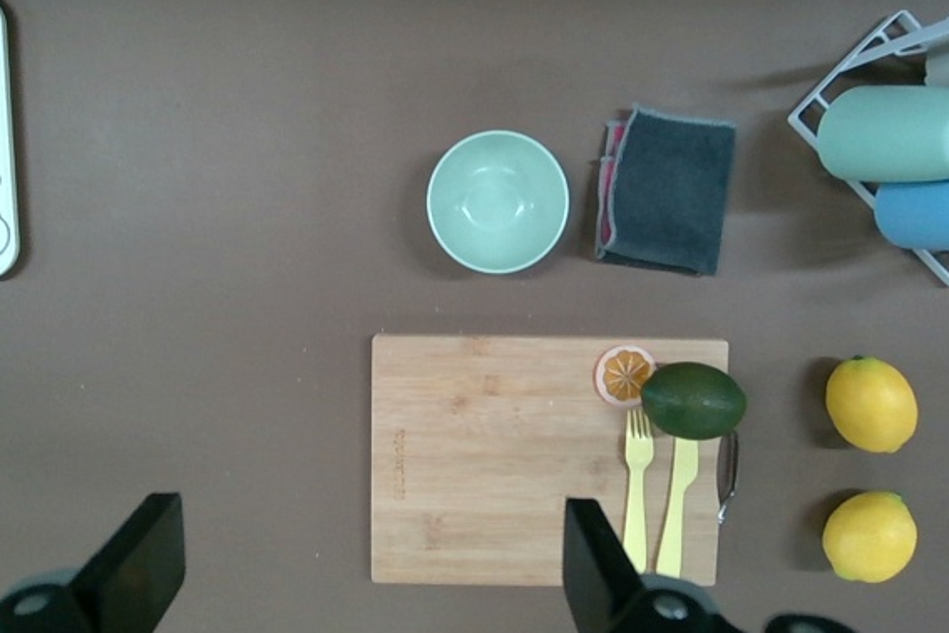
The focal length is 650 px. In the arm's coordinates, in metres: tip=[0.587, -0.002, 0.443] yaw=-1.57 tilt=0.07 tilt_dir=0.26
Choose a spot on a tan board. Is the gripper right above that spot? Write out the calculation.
Tan board: pixel (494, 426)
Where the gripper would land: (415, 319)
Error right in the image ≈ 0.072 m
Error up in the image ≈ -0.099 m
Image right, in the arm's axes = (cos(yaw), sin(yaw)) = (cos(-1.57), sin(-1.57)) = (0.001, -1.000)
Image up, in the arm's axes = (-sin(yaw), cos(yaw)) = (1.000, 0.001)
Move = error right * image right + error up * image up = 0.072 * (0.001, -1.000) + (-0.099) * (1.000, 0.001) = (-0.099, -0.072) m
Target = tip + move = (0.587, -0.002) + (-0.099, -0.072) = (0.488, -0.074) m
Length of the move = sqrt((-0.099)^2 + (-0.072)^2) = 0.122 m
Lined up (within 0.02 m)? 0.122 >= 0.02, so no
